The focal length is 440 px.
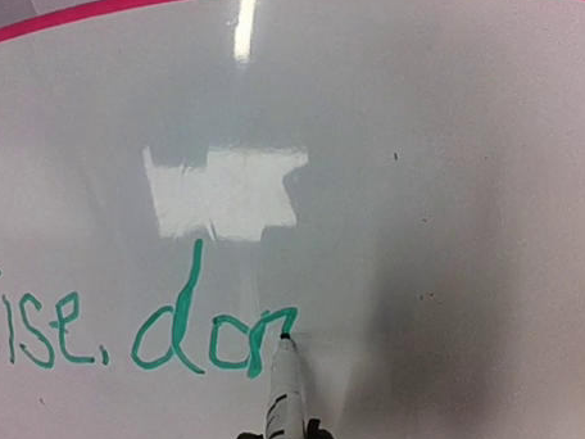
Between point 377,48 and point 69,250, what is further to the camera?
point 69,250

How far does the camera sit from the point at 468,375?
0.451 feet

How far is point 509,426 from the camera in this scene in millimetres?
140

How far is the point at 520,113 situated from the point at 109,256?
0.142m

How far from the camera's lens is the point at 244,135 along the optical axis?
131 millimetres

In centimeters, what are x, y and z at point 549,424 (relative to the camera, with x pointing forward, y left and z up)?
(13.8, -9.9, -7.7)

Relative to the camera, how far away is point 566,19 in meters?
0.113

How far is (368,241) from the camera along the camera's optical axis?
133mm

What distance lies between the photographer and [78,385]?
0.157 meters

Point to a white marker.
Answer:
[285,395]

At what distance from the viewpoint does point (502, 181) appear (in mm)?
125

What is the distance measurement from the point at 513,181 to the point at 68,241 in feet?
0.494

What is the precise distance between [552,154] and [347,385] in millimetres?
101

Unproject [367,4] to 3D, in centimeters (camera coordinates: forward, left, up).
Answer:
(12.0, -2.2, 6.4)

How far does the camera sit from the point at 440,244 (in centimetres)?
13.1

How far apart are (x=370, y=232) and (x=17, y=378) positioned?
161 mm
